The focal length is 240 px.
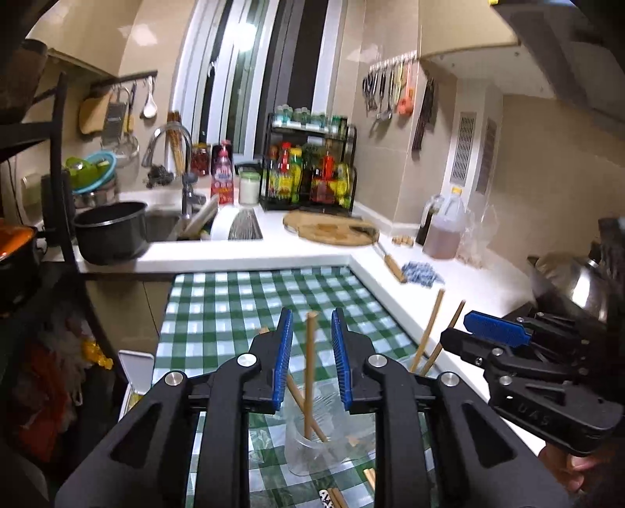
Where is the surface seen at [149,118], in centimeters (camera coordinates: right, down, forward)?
(-74.1, -60.9, 76.6)

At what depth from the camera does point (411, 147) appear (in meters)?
0.725

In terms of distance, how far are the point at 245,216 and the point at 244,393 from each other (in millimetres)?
756

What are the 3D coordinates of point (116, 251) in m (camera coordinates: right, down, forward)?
(-0.466, -0.006, 0.429)

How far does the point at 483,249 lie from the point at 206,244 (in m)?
0.911

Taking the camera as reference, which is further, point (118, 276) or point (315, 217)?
point (315, 217)

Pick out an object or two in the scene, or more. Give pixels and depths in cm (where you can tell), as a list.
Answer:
- clear cup (301,461)
- green checked cloth (242,297): 52.2 cm
- steel kettle (574,281)
- wooden chopstick (309,371)

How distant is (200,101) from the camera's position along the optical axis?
3.024ft

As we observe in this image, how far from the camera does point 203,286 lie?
1.747ft

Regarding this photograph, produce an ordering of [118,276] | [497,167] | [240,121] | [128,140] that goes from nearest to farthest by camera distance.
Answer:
1. [118,276]
2. [497,167]
3. [128,140]
4. [240,121]

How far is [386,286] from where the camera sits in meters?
0.542

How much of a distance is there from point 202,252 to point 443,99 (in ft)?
3.208

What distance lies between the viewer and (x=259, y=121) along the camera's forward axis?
103.8 centimetres

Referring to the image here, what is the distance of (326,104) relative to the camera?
1070 millimetres

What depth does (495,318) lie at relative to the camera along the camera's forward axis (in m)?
0.139

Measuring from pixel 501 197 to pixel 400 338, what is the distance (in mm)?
720

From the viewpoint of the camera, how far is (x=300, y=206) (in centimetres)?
102.6

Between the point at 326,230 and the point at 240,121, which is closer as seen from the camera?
the point at 326,230
